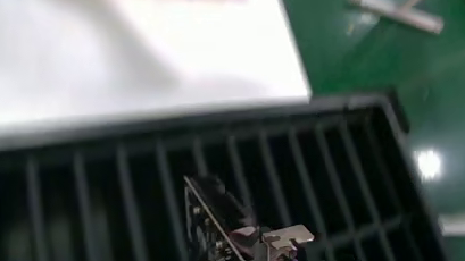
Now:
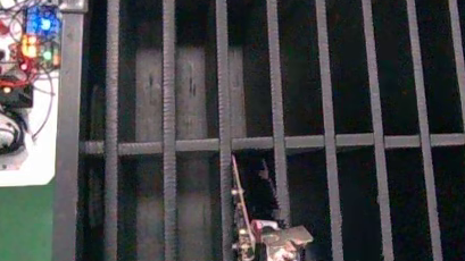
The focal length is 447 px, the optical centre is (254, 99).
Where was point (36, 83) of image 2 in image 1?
out of view
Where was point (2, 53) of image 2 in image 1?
out of view
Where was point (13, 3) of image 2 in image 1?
out of view
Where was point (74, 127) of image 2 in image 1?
out of view
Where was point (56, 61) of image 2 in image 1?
out of view
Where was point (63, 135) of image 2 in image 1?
out of view
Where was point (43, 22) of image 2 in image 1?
out of view
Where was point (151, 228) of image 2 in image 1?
out of view
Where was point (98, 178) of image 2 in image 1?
out of view
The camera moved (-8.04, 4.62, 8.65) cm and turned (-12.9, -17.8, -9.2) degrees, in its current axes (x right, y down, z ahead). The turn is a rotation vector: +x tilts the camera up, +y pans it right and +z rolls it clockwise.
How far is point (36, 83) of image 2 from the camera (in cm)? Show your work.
Same point in image 1: out of view, so can't triangulate
Depth by eye ≈ 99.9 cm
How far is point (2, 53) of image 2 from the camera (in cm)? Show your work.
Same point in image 1: out of view, so can't triangulate
Depth by eye ≈ 98.4 cm
